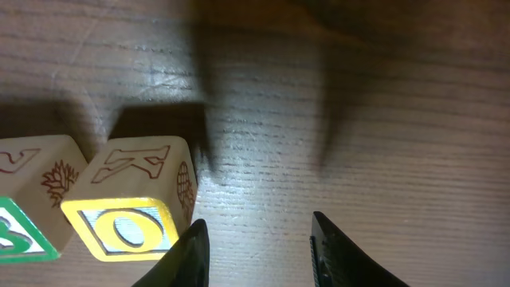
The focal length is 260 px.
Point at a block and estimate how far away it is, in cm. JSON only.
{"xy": [128, 207], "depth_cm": 7.2}
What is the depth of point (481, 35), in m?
0.077
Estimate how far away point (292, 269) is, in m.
0.147
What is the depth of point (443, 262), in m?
0.148
